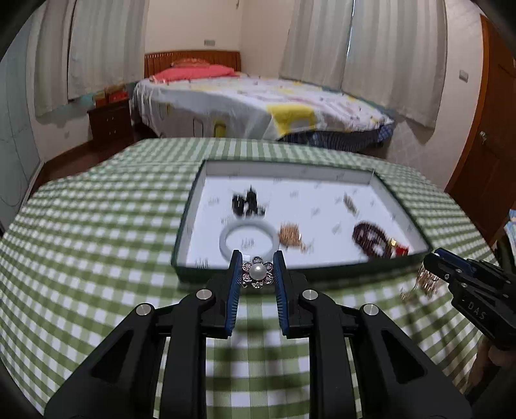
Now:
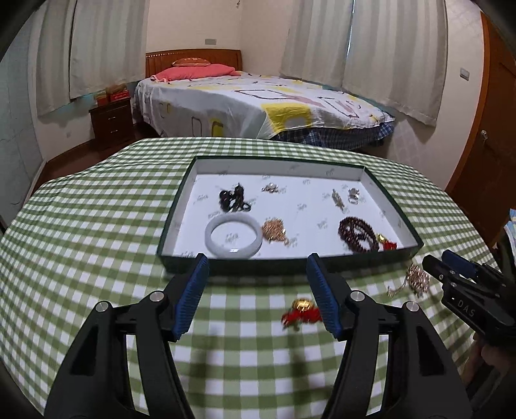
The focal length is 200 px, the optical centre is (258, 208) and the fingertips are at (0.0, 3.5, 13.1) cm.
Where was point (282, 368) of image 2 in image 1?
[307, 375]
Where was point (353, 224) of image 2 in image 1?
[366, 228]
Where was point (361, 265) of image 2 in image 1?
[376, 269]
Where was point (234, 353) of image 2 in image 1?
[259, 363]
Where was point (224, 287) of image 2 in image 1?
[244, 297]
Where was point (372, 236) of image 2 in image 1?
[385, 240]
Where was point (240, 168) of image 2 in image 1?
[251, 171]
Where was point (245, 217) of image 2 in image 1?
[260, 222]
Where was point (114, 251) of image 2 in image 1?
[121, 259]
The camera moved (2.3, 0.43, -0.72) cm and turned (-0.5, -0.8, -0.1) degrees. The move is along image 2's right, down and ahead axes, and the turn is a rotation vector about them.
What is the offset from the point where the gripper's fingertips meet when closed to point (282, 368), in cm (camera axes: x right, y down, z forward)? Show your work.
Same point in image 1: (307, 375)
Lens distortion: too large to triangulate
Estimated depth ≈ 12.8 cm
Right of the camera ≈ 2.0 cm
Down from the camera ≈ 13.7 cm
From the fingertips = (right, down, depth) - fingertips = (2.0, 13.7, 12.8) - (0.0, 3.5, 13.1) = (2.0, 10.2, -0.3) cm
Between the fingers? no
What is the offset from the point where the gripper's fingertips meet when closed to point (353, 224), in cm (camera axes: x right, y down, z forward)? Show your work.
Same point in image 1: (366, 228)
Lens distortion: too large to triangulate
Estimated depth ≈ 26.0 cm
Right of the camera ≈ 13.5 cm
Down from the camera ≈ 2.3 cm
From the fingertips = (right, down, depth) - fingertips = (13.5, 2.3, 26.0) - (0.0, 3.5, 13.1) = (13.5, -1.2, 12.9) cm
Between the fingers? no
